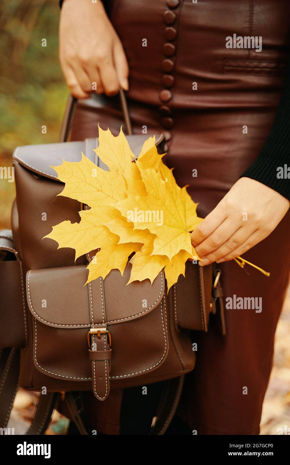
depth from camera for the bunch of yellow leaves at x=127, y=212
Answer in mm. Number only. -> 634
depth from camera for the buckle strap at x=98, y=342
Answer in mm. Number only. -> 659
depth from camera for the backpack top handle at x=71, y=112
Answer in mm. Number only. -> 776
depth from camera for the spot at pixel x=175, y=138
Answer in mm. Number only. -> 733
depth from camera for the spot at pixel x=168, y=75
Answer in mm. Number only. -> 705
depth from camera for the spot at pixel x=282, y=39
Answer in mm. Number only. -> 666
